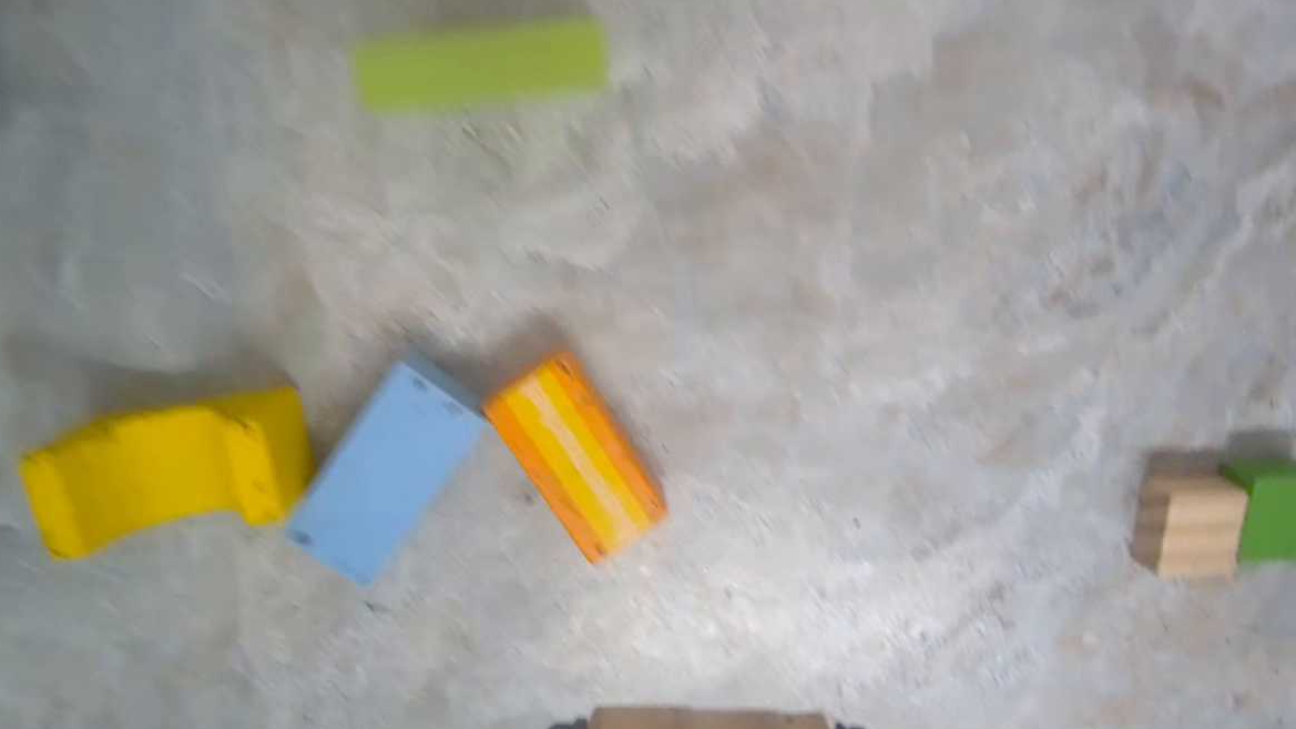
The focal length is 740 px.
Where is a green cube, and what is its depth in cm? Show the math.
Pixel: (1279, 514)
Opposite edges: (1272, 457), (1283, 562)
Span in the image = sqrt((1283 - 1272)^2 + (562 - 457)^2) = 106 px
Real span ≈ 3.6 cm
Depth = focal length * real span / span in the image = 740 * 3.6 / 106 = 25.1 cm
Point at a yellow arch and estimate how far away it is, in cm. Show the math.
Pixel: (165, 469)
Opposite edges: (157, 409), (177, 520)
Span in the image = sqrt((177 - 157)^2 + (520 - 409)^2) = 113 px
Real span ≈ 3.0 cm
Depth = focal length * real span / span in the image = 740 * 3.0 / 113 = 19.6 cm
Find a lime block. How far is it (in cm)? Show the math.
Pixel: (481, 64)
Opposite edges: (353, 81), (607, 54)
Span in the image = sqrt((607 - 353)^2 + (81 - 54)^2) = 255 px
Real span ≈ 6.0 cm
Depth = focal length * real span / span in the image = 740 * 6.0 / 255 = 17.4 cm
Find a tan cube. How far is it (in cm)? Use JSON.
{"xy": [1191, 519], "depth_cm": 25.6}
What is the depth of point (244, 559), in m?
0.23
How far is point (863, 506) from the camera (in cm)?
25.4
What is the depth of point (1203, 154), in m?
0.24
